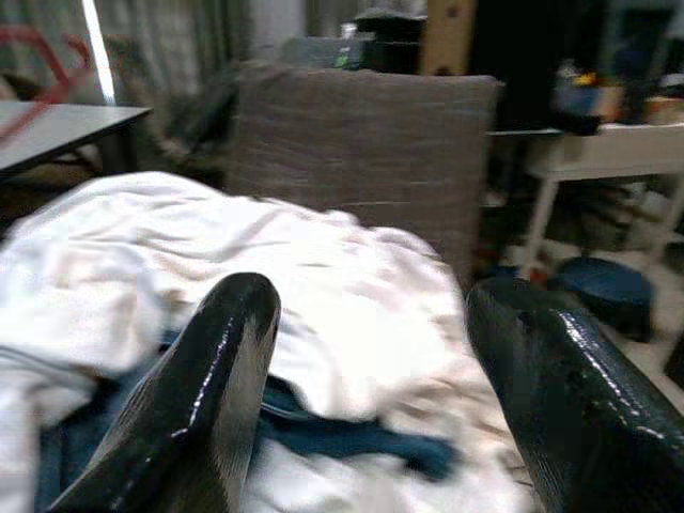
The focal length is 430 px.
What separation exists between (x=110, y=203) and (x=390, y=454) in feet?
0.95

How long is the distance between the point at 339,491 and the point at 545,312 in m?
0.17

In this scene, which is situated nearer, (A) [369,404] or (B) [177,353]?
(B) [177,353]

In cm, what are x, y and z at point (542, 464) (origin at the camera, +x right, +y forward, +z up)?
(3.5, 7.3, -3.7)

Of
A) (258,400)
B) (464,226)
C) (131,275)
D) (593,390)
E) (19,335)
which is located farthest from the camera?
(464,226)

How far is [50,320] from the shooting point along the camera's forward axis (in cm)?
24.5

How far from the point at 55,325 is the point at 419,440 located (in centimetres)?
20.9

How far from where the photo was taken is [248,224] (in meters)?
0.36

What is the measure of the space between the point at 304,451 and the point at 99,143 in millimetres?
1103

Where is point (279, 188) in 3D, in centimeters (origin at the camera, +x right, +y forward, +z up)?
(-8.4, 61.9, 8.5)

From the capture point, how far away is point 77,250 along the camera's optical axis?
30.9 cm

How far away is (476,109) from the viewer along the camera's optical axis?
0.53m

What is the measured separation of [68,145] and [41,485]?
33.41 inches

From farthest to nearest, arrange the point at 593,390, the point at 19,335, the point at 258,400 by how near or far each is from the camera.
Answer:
the point at 19,335 → the point at 258,400 → the point at 593,390

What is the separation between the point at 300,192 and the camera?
0.61 metres

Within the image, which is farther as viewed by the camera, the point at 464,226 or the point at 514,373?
the point at 464,226

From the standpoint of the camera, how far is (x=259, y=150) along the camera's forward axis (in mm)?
622

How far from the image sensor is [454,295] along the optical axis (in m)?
0.37

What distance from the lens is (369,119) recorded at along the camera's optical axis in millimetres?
575

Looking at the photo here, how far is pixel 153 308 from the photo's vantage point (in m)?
0.28

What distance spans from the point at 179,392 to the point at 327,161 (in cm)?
55.4

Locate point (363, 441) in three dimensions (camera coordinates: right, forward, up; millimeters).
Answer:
(13, 226, -100)
